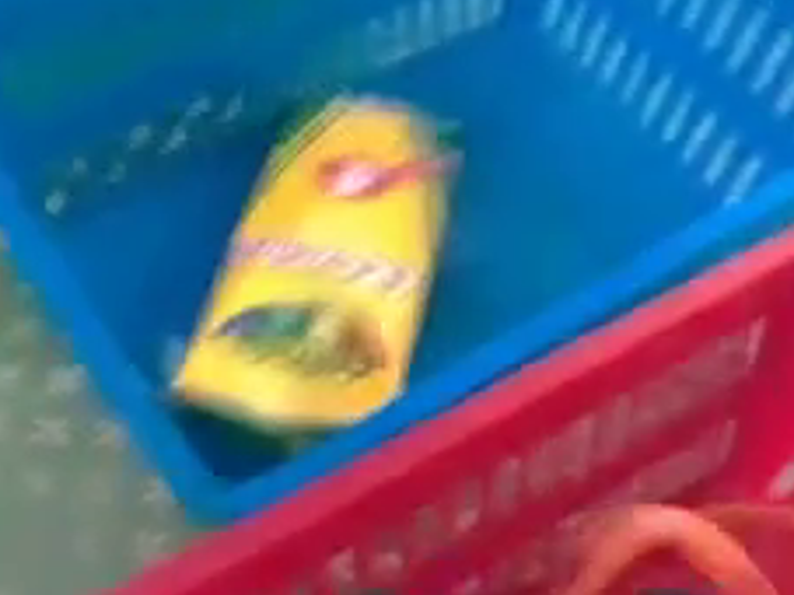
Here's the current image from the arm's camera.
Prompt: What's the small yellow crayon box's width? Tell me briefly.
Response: 1.5in, roughly.

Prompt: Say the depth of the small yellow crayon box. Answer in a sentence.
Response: It's roughly 7.8in from the lens.

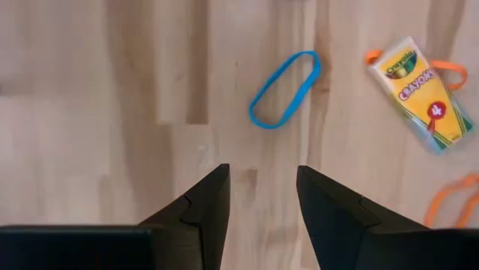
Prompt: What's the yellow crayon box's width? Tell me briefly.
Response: 1.5in, roughly.

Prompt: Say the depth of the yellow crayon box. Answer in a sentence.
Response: It's roughly 7.6in from the lens.

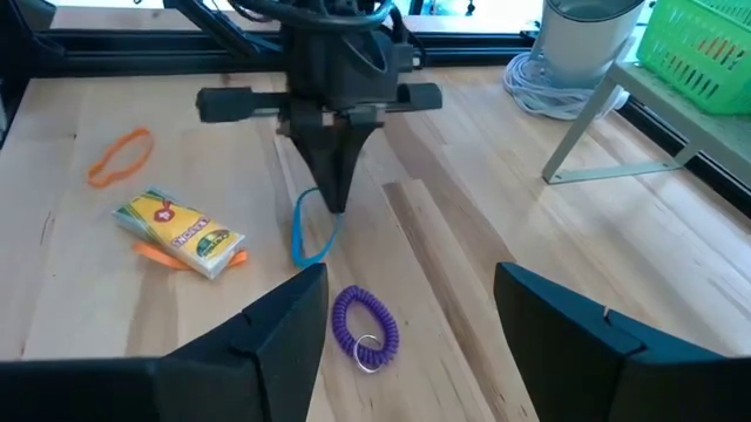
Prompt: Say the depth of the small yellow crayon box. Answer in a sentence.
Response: It's roughly 11.0in from the lens.

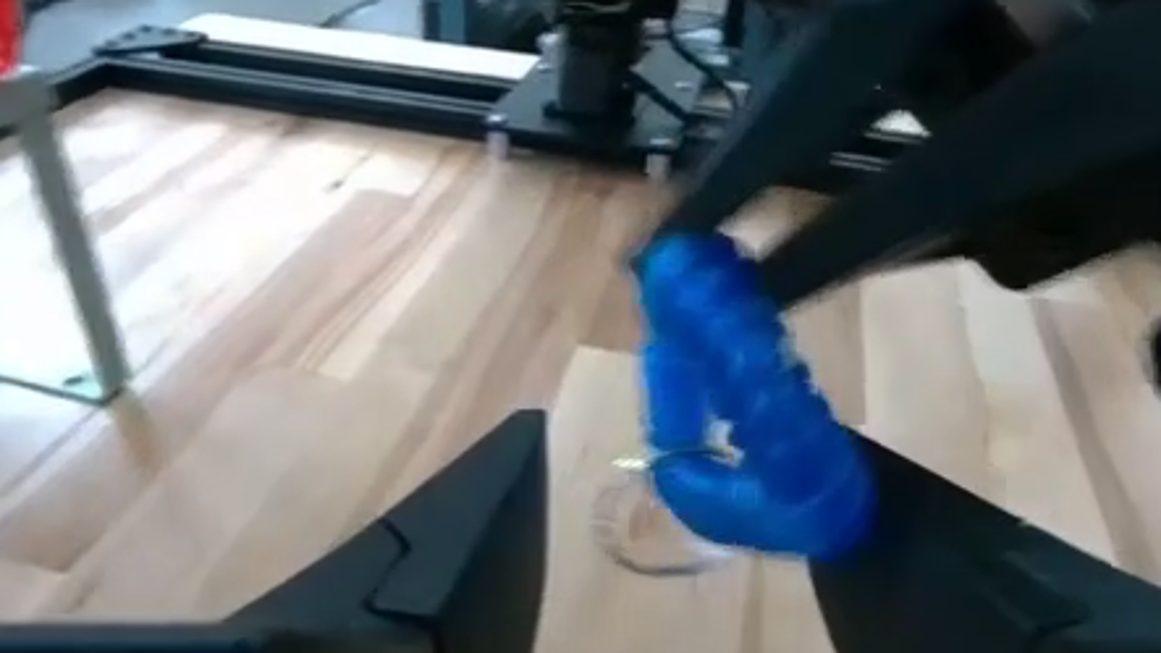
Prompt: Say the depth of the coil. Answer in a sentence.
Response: It's roughly 3.1in from the lens.

